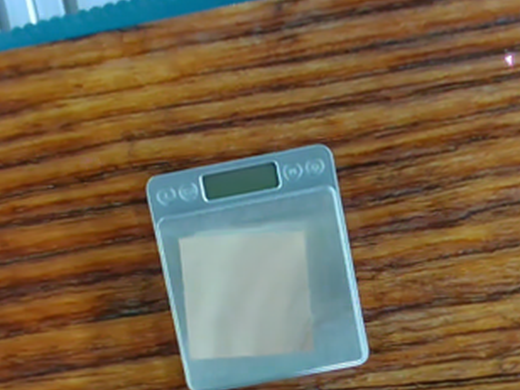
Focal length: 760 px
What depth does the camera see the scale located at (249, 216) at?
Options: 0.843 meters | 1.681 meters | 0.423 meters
0.423 meters

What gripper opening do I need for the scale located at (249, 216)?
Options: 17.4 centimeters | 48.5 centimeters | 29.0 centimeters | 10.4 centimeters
10.4 centimeters

